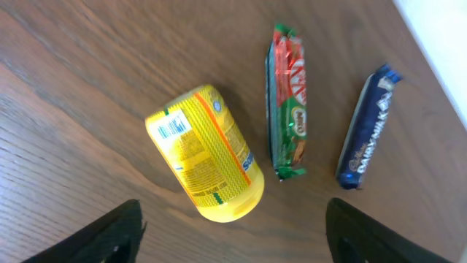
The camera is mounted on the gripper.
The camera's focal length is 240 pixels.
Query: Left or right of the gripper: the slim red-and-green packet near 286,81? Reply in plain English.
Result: To grasp the slim red-and-green packet near 286,81, the jaws have to slide right.
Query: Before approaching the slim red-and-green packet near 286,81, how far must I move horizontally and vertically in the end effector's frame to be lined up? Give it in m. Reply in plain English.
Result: To line the gripper up with the slim red-and-green packet near 286,81 in its own frame, it should move 0.049m to the right and 0.023m up.
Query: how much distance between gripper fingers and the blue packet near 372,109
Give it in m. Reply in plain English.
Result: The blue packet near 372,109 sits 0.239m from the gripper's fingertips.
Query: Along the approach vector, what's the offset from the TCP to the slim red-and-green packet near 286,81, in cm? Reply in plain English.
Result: Projected onto the approach axis, the distance from the fingertips to the slim red-and-green packet near 286,81 comes to 14.0cm.
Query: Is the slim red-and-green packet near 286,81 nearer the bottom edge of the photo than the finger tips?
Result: No.
